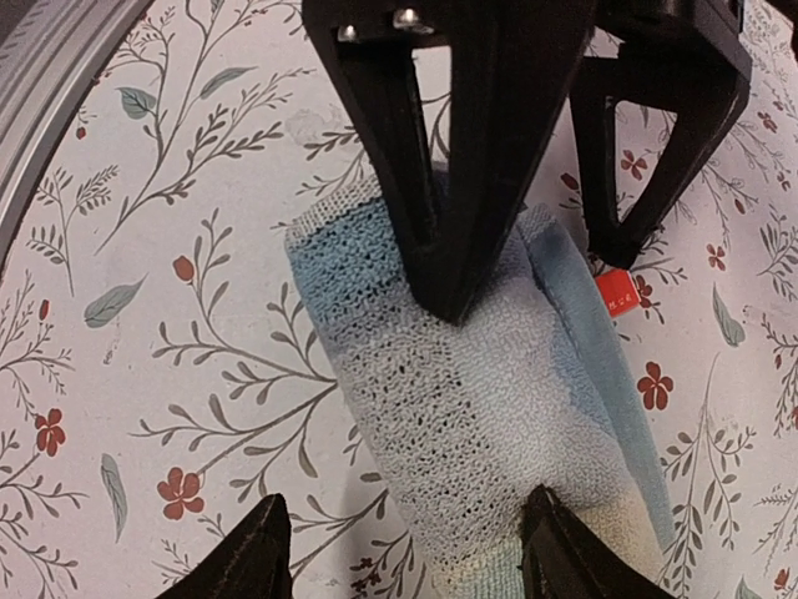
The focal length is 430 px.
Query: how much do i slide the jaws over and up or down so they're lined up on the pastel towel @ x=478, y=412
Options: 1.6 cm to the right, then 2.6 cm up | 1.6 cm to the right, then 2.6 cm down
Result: 1.6 cm to the right, then 2.6 cm up
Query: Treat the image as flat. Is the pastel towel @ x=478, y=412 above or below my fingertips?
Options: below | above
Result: above
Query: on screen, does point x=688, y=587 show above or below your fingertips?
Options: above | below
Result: below
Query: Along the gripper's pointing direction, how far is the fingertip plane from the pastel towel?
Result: 0.8 cm
